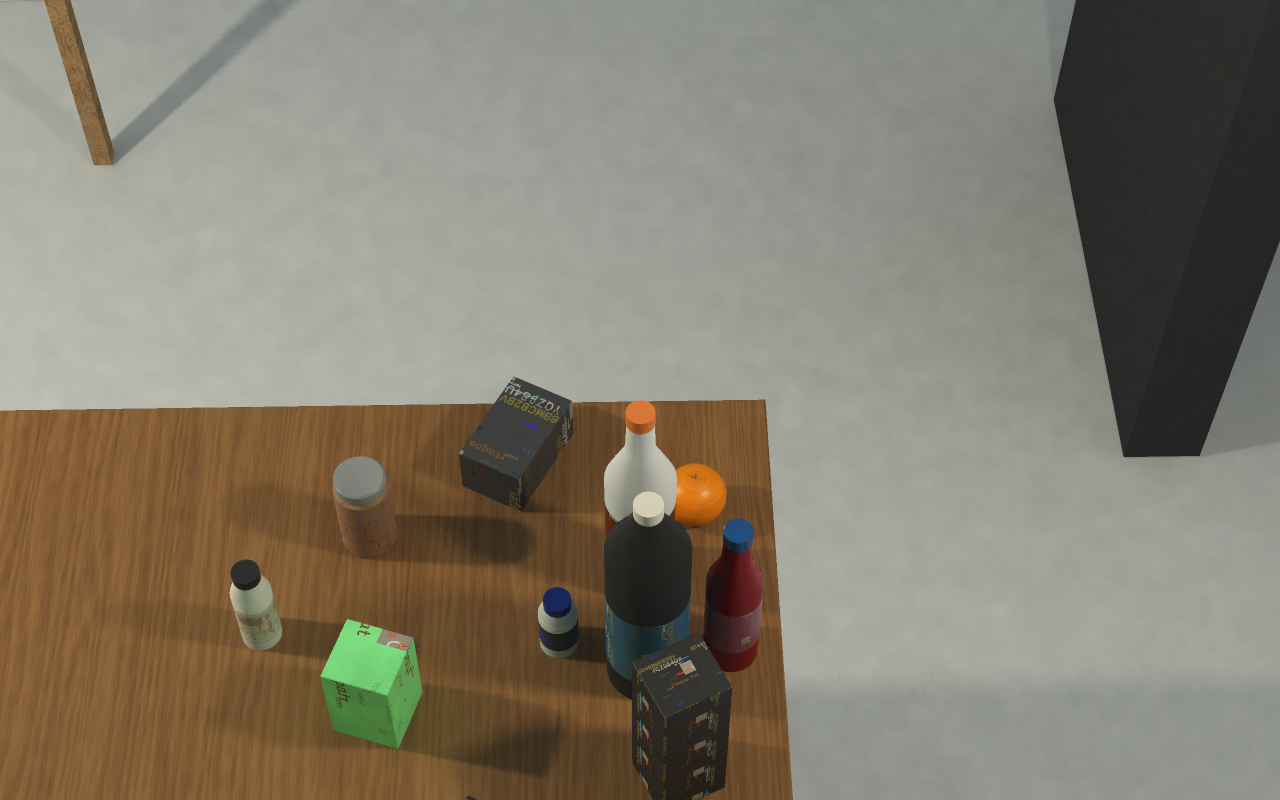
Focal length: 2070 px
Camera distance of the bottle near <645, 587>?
roughly 203 cm
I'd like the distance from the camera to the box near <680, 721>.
roughly 198 cm
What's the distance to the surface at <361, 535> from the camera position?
roughly 228 cm
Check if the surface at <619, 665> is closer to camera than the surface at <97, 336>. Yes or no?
yes
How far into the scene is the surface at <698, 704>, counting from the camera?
roughly 197 cm
